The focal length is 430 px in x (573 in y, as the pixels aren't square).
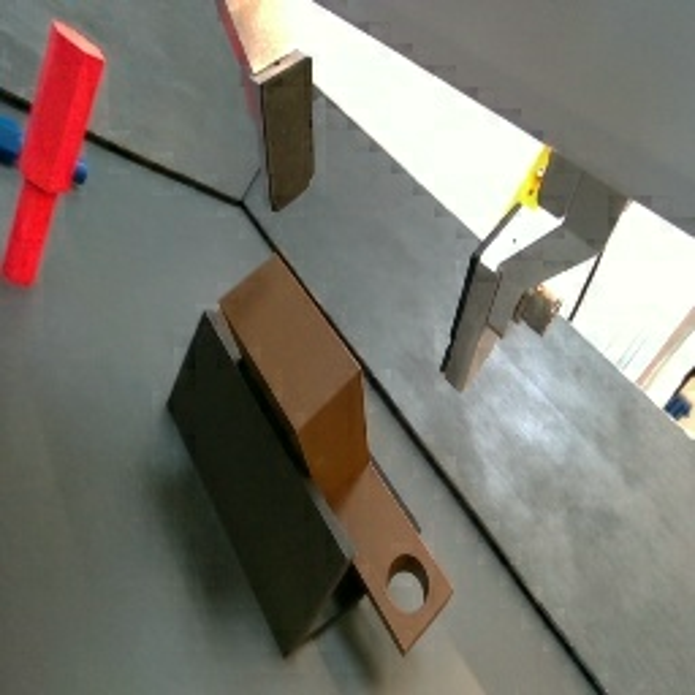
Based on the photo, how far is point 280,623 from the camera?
0.586ft

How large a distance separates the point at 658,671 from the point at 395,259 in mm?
358

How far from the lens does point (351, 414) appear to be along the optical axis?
0.568ft

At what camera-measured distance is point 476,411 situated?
40.6 cm

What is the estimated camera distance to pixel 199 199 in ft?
1.58

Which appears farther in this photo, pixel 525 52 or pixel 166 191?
pixel 166 191

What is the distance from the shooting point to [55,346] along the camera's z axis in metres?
0.21

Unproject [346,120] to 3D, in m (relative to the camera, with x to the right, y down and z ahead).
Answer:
(0.010, -0.247, 0.608)

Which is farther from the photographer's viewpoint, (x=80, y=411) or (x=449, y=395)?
(x=449, y=395)

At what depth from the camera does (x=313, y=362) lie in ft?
0.53

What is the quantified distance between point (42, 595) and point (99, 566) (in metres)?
0.02

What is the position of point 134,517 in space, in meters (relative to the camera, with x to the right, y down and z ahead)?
(-0.086, 0.052, 0.177)

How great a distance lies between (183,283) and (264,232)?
8.41 inches

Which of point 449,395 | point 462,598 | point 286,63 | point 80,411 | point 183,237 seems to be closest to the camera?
point 286,63

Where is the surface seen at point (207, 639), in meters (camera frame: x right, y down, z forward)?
(-0.051, 0.083, 0.162)

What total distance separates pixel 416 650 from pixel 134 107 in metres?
0.45

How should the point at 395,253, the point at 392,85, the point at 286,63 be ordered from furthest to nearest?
1. the point at 392,85
2. the point at 395,253
3. the point at 286,63

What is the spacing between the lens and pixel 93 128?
1.303 feet

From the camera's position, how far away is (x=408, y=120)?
4.143 ft

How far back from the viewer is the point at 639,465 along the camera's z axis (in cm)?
37.6

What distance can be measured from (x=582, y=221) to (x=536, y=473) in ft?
1.08

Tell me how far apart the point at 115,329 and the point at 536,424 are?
355mm

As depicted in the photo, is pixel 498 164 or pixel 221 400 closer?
pixel 221 400
